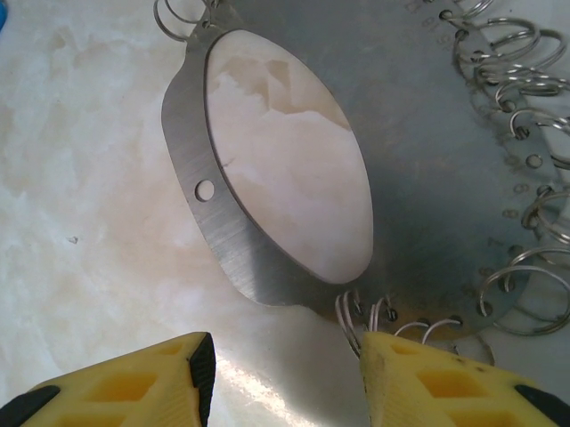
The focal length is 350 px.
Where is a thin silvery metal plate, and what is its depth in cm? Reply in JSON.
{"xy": [454, 186], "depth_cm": 11.1}
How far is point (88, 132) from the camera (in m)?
0.168
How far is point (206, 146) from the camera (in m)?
0.145
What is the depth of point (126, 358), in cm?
7.5
